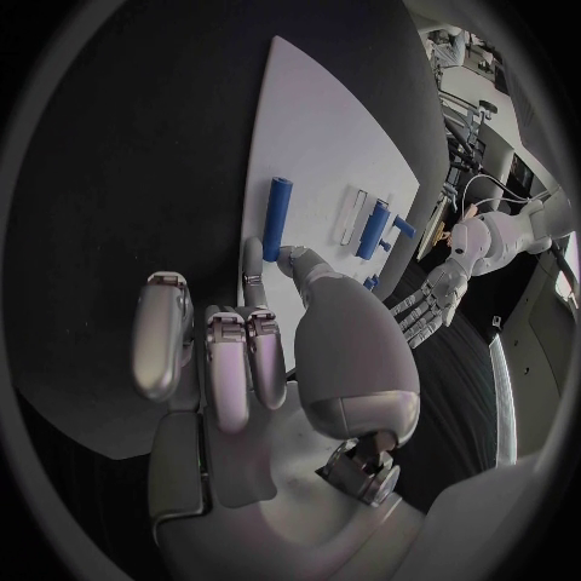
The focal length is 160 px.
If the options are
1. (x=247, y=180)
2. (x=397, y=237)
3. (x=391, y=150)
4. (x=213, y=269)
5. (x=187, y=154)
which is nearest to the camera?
(x=187, y=154)

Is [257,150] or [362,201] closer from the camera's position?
[257,150]

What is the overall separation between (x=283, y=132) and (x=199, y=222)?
0.074 m

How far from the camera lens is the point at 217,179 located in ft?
0.290

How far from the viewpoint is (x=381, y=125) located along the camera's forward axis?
0.421ft

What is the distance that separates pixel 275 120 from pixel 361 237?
15.2 centimetres

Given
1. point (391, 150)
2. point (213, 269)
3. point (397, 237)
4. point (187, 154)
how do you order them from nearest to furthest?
point (187, 154) → point (213, 269) → point (391, 150) → point (397, 237)

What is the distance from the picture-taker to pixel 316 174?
0.404 feet

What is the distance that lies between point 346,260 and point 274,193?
16.5 cm

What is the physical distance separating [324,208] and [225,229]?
9.6 cm

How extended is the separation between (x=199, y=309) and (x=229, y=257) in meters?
0.048

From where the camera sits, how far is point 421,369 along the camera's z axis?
87.6cm

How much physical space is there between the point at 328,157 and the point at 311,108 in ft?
0.127

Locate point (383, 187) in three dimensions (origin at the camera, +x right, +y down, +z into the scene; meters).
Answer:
(0.136, -0.117, 0.189)

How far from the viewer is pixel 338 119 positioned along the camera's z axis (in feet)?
0.336

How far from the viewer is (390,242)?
309mm

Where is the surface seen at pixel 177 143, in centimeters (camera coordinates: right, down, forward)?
(-6.0, -6.4, 6.3)

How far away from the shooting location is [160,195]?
0.072 metres

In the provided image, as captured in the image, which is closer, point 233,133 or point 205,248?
point 233,133

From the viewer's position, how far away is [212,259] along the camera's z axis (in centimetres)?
11.7

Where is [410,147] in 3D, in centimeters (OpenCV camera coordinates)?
(20.8, -19.2, 18.5)

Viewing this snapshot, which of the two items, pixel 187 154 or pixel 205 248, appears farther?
pixel 205 248

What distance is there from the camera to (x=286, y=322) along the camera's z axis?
21.7cm
